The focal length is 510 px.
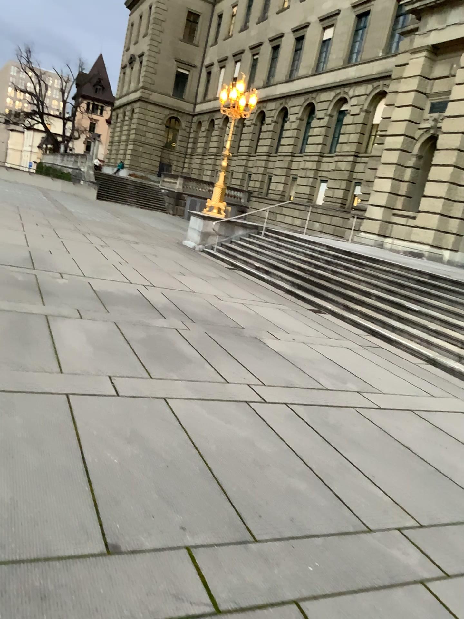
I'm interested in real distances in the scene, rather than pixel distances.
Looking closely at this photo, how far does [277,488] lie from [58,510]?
1295mm

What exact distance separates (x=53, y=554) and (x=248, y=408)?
231 centimetres

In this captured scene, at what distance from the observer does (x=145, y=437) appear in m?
3.35

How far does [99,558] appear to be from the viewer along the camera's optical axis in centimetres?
220

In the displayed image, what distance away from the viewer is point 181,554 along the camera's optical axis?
2348 millimetres

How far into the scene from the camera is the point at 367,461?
378cm

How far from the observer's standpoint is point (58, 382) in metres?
3.89

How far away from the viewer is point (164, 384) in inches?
173

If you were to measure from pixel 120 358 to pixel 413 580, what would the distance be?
3.04 m

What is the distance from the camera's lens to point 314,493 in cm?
315

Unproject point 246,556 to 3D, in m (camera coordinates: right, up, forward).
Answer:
(0.07, -1.20, 2.43)

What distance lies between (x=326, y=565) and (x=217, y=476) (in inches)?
32.7

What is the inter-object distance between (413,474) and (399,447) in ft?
1.42

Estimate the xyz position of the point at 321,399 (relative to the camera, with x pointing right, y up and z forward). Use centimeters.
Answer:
(87, -92, 493)

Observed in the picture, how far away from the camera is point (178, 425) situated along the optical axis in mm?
3662

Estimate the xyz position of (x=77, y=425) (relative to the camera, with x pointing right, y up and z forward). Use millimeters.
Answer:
(-988, -788, 3295)

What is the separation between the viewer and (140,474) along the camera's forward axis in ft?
9.55
